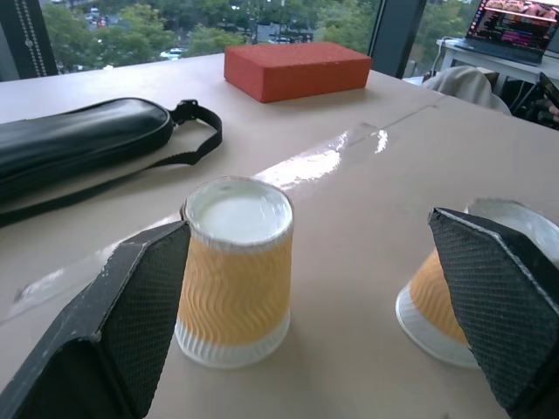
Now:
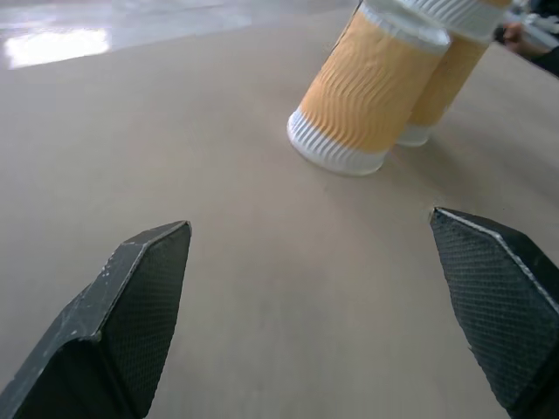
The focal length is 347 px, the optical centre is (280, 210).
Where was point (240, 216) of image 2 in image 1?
out of view
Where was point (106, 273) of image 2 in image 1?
on the gripper
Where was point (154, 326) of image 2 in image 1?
on the gripper
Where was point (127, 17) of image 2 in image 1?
hidden
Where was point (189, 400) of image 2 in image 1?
out of view
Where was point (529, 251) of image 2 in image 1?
on the gripper
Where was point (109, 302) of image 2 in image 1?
on the gripper
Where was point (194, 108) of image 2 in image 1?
[216, 380]
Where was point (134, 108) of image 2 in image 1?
hidden
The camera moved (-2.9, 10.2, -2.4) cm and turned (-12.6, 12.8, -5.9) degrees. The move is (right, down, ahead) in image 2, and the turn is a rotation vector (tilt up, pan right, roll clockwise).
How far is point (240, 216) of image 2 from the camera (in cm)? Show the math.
In image 1: out of view, so can't triangulate
Depth ≈ 15.9 cm
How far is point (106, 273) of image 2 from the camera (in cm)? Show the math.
In image 1: it moves with the camera, so can't triangulate
Depth ≈ 6.7 cm
